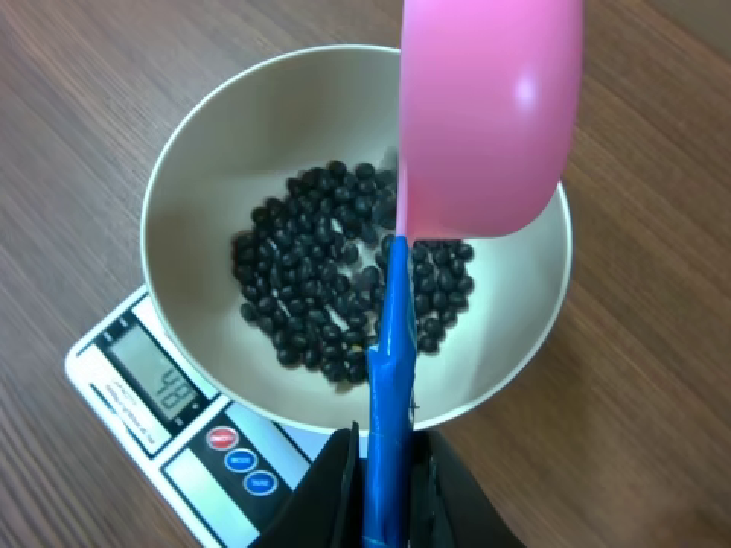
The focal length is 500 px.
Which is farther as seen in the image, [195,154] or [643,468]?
[643,468]

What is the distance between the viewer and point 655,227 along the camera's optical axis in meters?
0.309

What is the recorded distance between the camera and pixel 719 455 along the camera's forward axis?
0.863 ft

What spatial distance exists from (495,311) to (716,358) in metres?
0.159

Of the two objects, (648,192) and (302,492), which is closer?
(302,492)

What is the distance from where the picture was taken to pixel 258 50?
0.348m

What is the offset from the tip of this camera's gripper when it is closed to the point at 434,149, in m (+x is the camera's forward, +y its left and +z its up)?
(0.010, -0.010, 0.061)

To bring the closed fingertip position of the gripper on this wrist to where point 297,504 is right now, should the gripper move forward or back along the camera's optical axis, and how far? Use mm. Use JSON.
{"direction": "back", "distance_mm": 29}

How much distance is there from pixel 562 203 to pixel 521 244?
0.033 metres

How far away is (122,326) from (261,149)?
117mm

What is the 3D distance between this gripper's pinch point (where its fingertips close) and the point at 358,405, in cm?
12.0

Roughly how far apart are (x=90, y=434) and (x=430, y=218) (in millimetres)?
235

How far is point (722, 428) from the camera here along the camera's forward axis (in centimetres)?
26.8

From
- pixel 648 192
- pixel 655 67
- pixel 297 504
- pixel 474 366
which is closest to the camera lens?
pixel 297 504

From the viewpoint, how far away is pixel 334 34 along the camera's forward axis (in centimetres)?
35.4

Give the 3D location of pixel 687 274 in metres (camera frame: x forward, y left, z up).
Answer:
(0.299, -0.203, 0.000)

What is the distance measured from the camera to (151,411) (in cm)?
24.9

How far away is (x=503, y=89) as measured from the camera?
96mm

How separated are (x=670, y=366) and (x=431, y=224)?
23.9 cm

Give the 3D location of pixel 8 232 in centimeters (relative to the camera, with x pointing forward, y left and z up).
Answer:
(29.9, 20.9, 2.5)

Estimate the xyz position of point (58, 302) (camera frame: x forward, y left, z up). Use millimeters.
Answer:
(285, 172, -16)

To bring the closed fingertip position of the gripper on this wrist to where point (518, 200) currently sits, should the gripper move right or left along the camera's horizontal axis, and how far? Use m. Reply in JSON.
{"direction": "right", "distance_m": 0.030}

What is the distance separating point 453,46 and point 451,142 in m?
0.019

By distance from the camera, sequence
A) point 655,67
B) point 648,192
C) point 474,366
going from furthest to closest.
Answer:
point 655,67, point 648,192, point 474,366

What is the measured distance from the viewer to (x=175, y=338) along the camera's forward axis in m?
0.176

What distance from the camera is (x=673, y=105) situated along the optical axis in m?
0.341

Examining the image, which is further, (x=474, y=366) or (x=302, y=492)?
(x=474, y=366)
